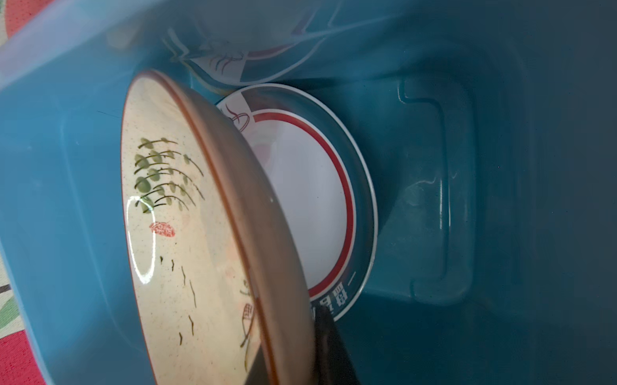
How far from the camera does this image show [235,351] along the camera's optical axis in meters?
0.137

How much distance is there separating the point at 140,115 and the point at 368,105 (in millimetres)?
164

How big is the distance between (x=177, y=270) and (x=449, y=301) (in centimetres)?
21.3

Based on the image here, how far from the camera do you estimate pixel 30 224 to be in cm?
20.2

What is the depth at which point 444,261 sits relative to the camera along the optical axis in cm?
22.6

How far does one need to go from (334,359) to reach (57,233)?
26.0 cm

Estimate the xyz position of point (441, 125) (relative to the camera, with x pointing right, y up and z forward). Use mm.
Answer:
(99, 48, 198)

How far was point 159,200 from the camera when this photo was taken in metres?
0.166

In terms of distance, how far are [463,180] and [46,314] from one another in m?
0.342

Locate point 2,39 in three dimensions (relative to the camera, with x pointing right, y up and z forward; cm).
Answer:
(-28.9, 13.5, 22.9)

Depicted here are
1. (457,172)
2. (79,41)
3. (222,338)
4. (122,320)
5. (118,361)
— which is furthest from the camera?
(122,320)

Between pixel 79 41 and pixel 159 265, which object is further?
pixel 159 265

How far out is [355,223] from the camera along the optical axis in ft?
0.602

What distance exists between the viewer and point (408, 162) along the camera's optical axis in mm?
216

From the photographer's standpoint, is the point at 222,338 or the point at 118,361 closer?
the point at 222,338

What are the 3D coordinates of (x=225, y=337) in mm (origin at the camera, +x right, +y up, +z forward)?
(-44, -70, 144)

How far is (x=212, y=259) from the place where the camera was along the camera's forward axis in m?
0.149

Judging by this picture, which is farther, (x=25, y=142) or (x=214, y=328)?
(x=25, y=142)

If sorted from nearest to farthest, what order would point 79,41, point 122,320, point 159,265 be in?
point 79,41 → point 159,265 → point 122,320

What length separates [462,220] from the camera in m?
0.211

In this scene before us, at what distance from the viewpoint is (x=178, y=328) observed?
17.5 centimetres

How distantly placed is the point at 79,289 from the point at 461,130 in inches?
13.16

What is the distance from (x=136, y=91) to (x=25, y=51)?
0.041 m
